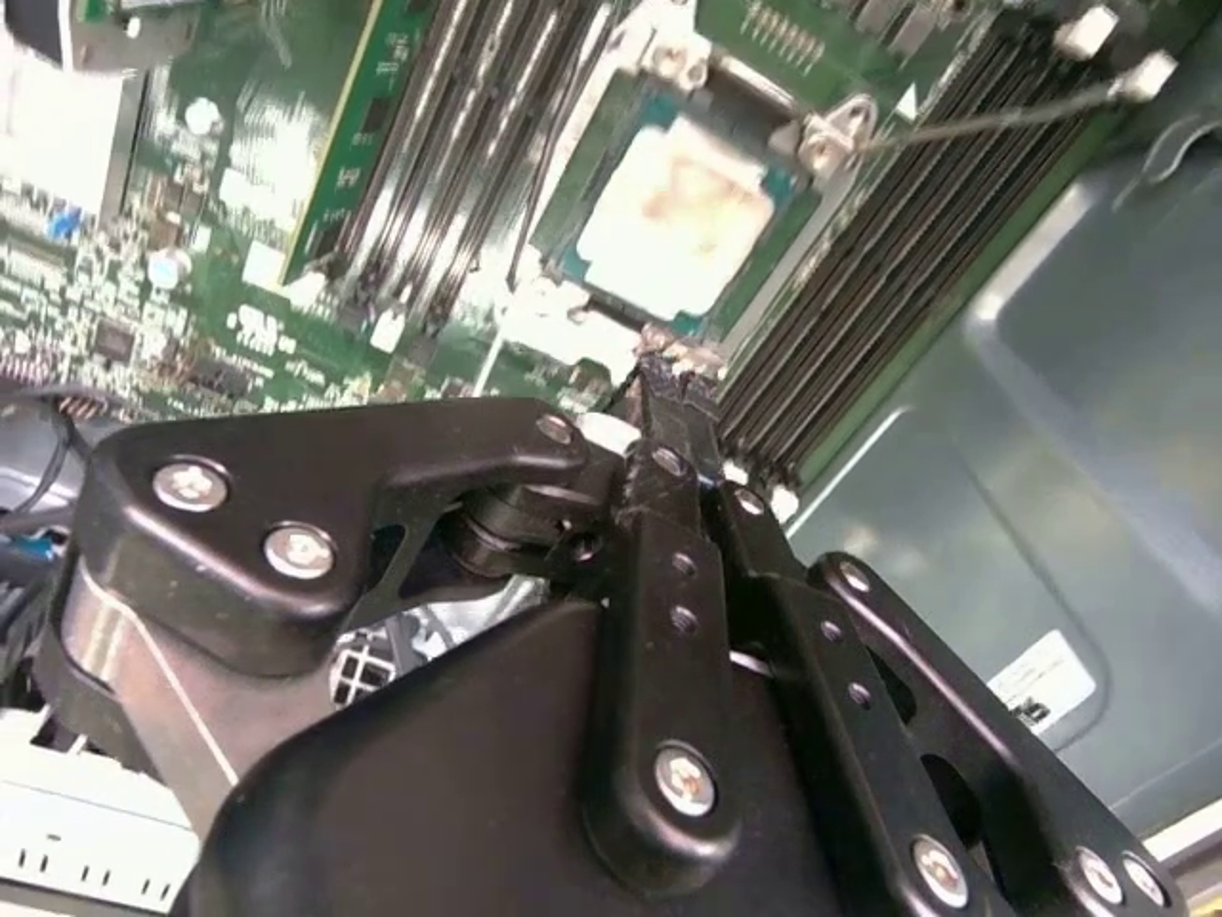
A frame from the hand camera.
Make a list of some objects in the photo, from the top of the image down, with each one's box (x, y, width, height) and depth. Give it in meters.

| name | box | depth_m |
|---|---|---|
| green RAM module | [283, 0, 149, 283] | 0.165 |
| green motherboard | [0, 0, 995, 416] | 0.220 |
| black memory slot | [722, 34, 286, 402] | 0.234 |
| black memory slot | [727, 61, 298, 390] | 0.219 |
| black memory slot | [741, 69, 315, 386] | 0.225 |

